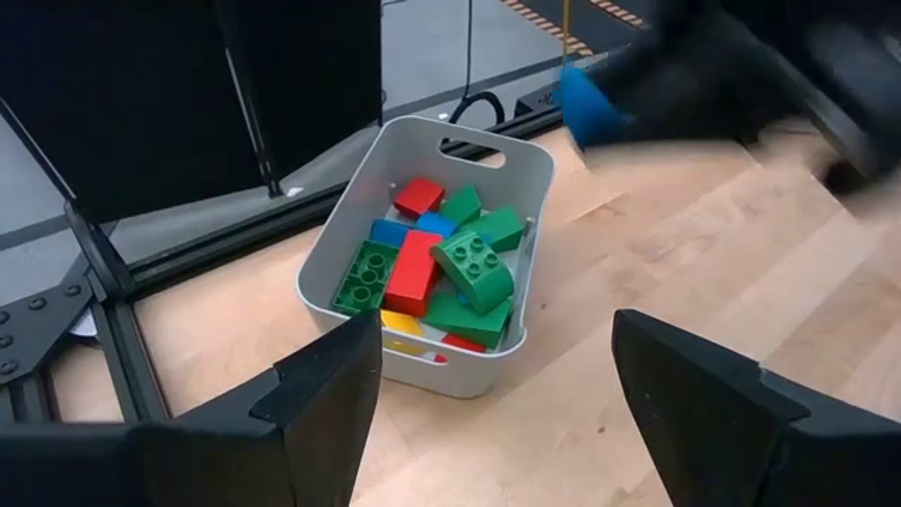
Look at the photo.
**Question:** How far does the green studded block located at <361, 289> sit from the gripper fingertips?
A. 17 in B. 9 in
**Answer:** B

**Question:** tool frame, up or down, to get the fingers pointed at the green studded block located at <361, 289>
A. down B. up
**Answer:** A

